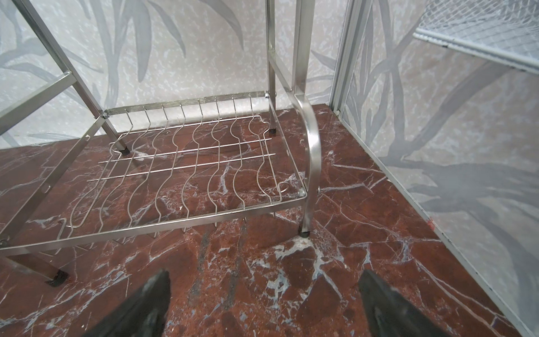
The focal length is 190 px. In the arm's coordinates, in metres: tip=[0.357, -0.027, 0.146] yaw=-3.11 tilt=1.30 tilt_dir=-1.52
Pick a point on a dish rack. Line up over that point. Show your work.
Dish rack: at (161, 159)
Where the gripper would land: (271, 335)
Error right in the picture ~ -0.212 m
Error up in the picture ~ 0.252 m
Picture right, in the arm's axes = (cos(yaw), sin(yaw)) = (cos(-3.11), sin(-3.11)) = (-1.000, -0.032)
Picture up, in the arm's axes = (-sin(yaw), cos(yaw)) = (0.032, -1.000)
Move = error right * picture right + error up * picture up = -0.212 * (-1.000, -0.032) + 0.252 * (0.032, -1.000) = (0.220, -0.245) m
New position = tip + move = (0.357, -0.027) + (0.220, -0.245) = (0.577, -0.272) m
Length of the move = sqrt(0.220**2 + (-0.245)**2) = 0.329 m
Lined up already (within 0.02 m)? 0.329 >= 0.02, so no
